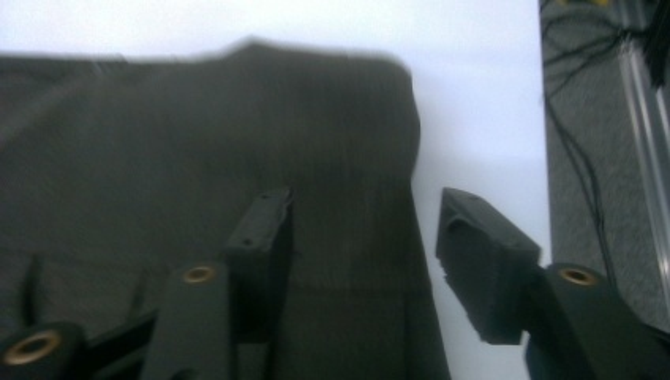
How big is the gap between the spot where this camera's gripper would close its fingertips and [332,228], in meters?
0.055

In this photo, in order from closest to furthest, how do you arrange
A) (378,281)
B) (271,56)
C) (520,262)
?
(520,262)
(378,281)
(271,56)

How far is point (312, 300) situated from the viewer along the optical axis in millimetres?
150

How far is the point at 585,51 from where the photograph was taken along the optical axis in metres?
0.952

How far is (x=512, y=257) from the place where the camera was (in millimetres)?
66

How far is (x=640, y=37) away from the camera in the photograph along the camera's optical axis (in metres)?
0.936

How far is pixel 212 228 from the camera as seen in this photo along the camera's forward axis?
167 mm

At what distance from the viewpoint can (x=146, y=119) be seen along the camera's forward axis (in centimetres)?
18.9

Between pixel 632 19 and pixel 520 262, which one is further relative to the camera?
pixel 632 19

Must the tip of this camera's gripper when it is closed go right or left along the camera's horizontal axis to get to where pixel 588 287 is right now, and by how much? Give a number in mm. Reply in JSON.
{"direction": "right", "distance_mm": 38}

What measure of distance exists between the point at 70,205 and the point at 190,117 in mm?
77

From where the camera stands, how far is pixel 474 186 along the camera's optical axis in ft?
0.602

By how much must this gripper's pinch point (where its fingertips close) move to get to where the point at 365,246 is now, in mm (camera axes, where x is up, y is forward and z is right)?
(-20, 49, 6)

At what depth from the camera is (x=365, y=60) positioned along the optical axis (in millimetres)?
197

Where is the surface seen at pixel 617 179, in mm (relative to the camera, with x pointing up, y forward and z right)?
(25, 832, 690)

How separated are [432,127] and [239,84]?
11.2 centimetres

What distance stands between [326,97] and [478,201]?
11.8 centimetres

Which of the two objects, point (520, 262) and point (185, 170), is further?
point (185, 170)

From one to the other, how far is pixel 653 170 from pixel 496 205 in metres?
0.952

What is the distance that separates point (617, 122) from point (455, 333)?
101.1 cm

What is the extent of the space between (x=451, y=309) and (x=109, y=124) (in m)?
0.207

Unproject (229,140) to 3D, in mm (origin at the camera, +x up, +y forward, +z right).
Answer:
(26, 181, -55)

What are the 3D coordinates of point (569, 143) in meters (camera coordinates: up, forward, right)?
(0.119, 0.875, 0.603)

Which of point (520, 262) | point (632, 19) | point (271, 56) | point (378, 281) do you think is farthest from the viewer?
point (632, 19)

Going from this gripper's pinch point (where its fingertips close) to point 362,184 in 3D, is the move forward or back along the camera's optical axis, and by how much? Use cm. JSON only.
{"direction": "forward", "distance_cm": 5.8}

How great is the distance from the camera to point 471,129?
0.194 metres
